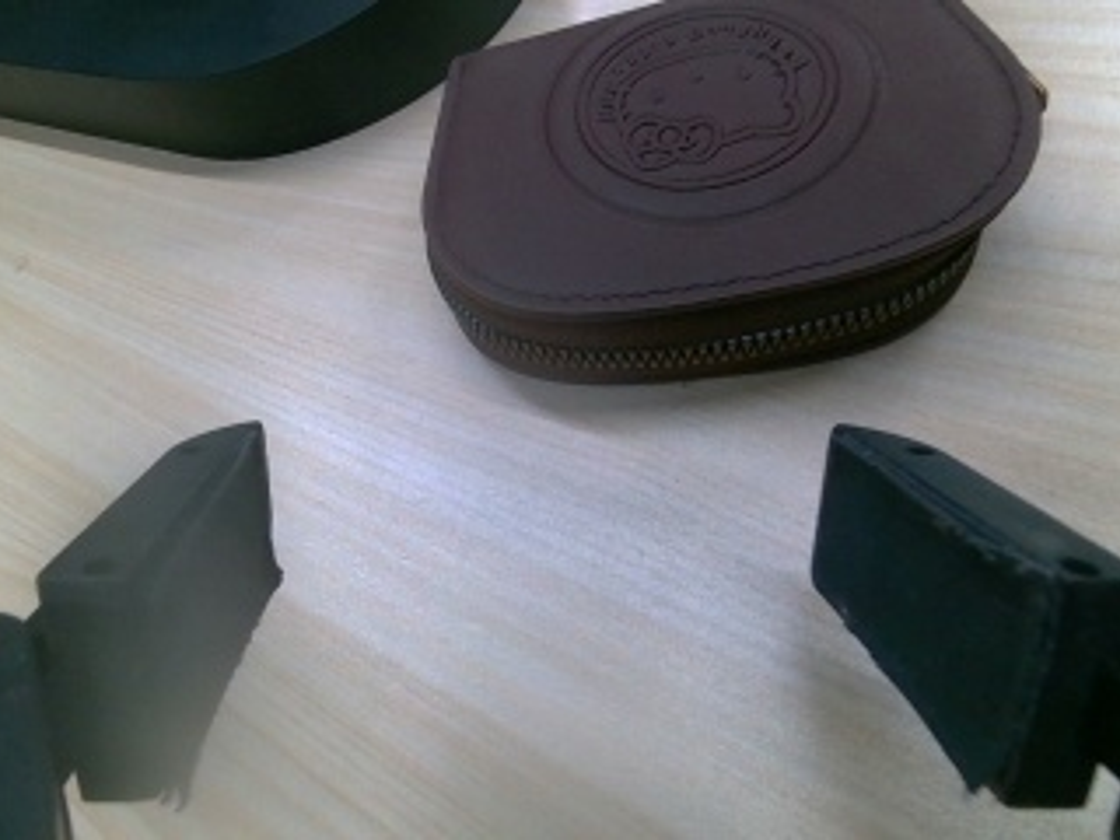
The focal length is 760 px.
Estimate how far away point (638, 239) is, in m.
0.134
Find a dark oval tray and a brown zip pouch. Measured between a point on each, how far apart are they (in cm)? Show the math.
Dark oval tray: at (201, 78), depth ≈ 19.9 cm
Brown zip pouch: at (729, 166), depth ≈ 13.6 cm
Difference across the image ≈ 12.6 cm
Depth difference = 19.9 - 13.6 = 6.3 cm
Total distance = √(difference across the image² + depth difference²) = √(12.6² + 6.3²) = 14.1 cm
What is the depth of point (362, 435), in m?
0.165
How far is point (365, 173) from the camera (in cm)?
20.5
